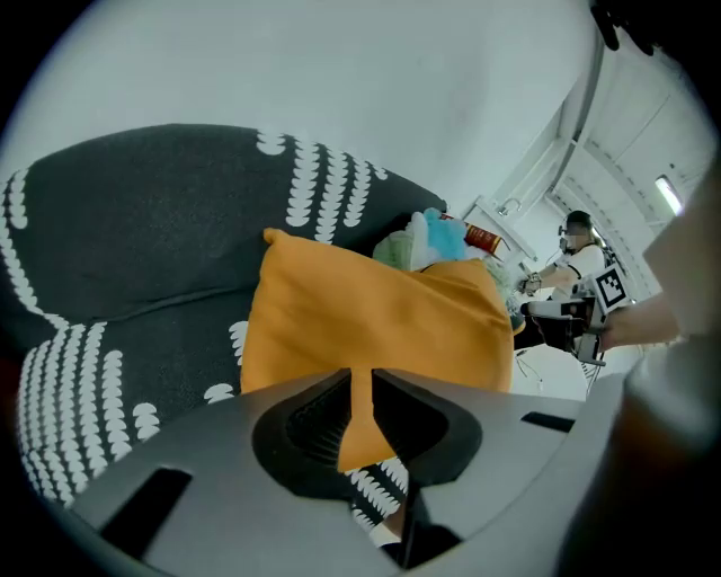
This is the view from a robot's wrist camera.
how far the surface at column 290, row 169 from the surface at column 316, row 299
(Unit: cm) 23.2 centimetres
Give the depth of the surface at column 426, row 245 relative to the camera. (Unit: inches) 16.6 inches
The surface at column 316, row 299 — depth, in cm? 20.8 centimetres
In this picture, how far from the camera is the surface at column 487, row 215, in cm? 90.5 centimetres
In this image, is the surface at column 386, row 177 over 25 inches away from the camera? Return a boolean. False
